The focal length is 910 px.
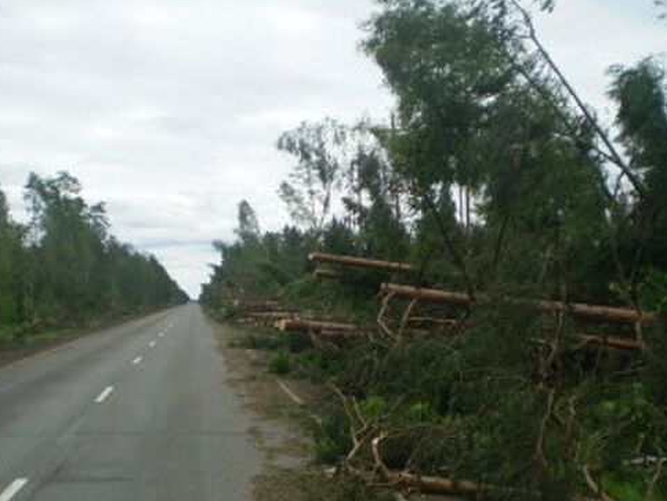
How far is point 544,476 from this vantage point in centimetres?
777

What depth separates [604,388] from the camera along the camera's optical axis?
34.8 ft

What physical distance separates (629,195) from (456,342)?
29.4 ft

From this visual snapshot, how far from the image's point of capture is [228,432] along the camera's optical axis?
46.3 ft

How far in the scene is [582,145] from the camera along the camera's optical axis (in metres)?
17.9

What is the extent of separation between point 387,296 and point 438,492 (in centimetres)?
686

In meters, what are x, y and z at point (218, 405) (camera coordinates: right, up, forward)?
(-2.26, -3.05, 17.81)

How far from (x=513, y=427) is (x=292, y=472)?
338cm

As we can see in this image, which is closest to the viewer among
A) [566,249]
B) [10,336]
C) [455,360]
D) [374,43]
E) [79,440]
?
[455,360]

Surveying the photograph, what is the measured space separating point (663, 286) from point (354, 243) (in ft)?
42.9

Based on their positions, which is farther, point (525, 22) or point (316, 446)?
point (525, 22)

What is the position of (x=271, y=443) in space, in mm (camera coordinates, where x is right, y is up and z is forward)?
(-897, -2794, 13023)

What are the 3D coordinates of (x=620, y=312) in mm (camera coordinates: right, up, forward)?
(3654, -793, 11582)

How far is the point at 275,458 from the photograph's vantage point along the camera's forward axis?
11745 millimetres

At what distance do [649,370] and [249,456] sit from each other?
17.0 feet

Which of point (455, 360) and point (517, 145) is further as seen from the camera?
point (517, 145)

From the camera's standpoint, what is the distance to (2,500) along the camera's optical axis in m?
9.31

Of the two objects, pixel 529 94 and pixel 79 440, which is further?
pixel 529 94

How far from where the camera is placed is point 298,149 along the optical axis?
53945 millimetres

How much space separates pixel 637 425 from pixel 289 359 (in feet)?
50.4

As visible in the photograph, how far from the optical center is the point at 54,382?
22665mm

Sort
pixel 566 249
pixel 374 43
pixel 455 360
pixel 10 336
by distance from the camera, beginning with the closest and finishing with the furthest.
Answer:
pixel 455 360, pixel 566 249, pixel 374 43, pixel 10 336

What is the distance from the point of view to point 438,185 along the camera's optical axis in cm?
1884
